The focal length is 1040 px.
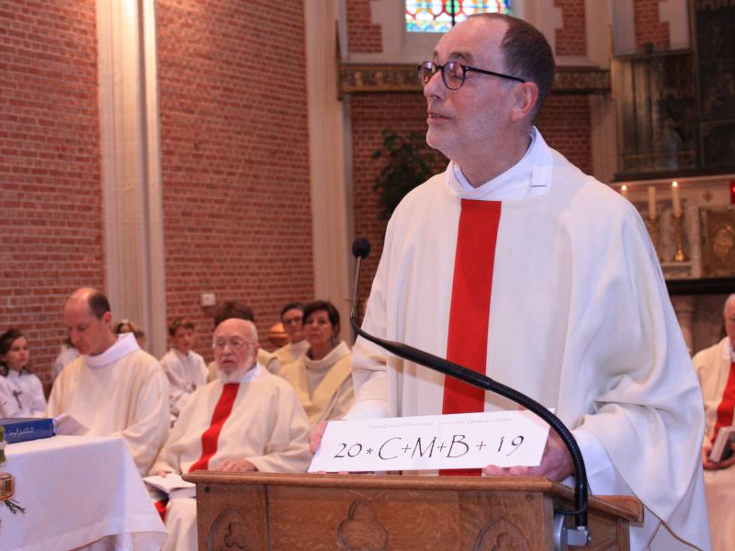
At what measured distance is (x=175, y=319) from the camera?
34.0ft

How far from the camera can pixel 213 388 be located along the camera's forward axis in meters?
5.92

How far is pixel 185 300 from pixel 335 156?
10.3 ft

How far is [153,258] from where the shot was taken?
10.3 metres

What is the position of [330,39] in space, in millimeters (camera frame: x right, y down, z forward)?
(-460, -2928, 12894)

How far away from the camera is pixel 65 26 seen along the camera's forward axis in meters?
9.64

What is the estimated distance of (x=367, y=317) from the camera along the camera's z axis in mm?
2661

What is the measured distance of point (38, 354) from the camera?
29.9 feet

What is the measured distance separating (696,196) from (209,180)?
18.7 feet

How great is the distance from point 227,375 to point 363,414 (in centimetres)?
355

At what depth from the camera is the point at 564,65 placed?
45.4 ft

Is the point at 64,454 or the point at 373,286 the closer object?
the point at 373,286

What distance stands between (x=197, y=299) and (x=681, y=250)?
219 inches

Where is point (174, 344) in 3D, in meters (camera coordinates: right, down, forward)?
(-1.80, 0.65, 9.73)

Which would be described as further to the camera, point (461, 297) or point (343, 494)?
point (461, 297)

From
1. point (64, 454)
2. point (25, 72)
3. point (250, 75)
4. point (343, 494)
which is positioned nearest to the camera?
point (343, 494)

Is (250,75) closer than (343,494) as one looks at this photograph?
No

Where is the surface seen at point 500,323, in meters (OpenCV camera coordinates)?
(0.30, 0.11, 2.37)

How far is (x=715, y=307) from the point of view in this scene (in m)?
12.2

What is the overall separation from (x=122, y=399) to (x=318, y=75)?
25.0 ft

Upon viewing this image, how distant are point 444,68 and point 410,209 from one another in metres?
0.44

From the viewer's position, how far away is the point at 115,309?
10.0 metres

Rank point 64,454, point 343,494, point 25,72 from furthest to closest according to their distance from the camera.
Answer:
point 25,72 → point 64,454 → point 343,494
